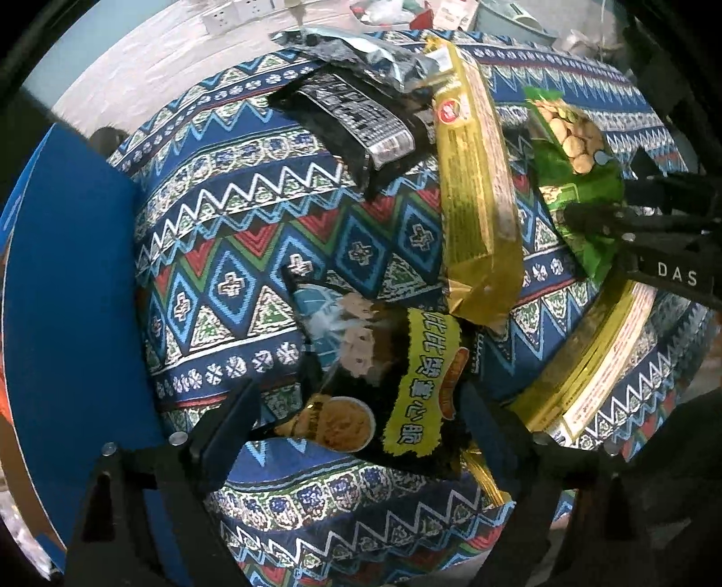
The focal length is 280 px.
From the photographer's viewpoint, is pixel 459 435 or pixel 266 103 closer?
pixel 459 435

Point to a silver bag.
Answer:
(361, 54)

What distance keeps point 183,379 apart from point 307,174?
140 millimetres

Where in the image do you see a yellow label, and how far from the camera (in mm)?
(418,399), 99 mm

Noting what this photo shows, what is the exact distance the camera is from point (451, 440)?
0.106 meters

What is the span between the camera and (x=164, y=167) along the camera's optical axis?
15.4cm

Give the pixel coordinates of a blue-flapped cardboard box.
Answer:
(67, 294)

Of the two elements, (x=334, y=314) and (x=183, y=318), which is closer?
(x=334, y=314)

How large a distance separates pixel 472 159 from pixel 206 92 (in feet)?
0.696

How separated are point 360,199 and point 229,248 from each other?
78mm

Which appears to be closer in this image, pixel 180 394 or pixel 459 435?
pixel 459 435

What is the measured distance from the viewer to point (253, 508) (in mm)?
111

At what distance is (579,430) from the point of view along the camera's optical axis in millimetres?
91

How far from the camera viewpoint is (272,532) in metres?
0.107

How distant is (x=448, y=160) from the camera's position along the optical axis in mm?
130

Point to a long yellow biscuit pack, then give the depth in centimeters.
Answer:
[474, 180], 11.8 centimeters

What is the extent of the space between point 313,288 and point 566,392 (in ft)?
0.407

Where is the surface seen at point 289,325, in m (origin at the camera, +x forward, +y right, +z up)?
(0.135, -0.035, -0.011)

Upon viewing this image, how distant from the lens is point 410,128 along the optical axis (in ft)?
0.436

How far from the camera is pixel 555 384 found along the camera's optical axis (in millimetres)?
106

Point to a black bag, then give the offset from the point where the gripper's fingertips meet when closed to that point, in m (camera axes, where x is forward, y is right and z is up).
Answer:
(352, 121), offset (-0.005, -0.003, 0.132)

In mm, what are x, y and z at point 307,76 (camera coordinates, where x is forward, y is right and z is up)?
(134, -34, 149)
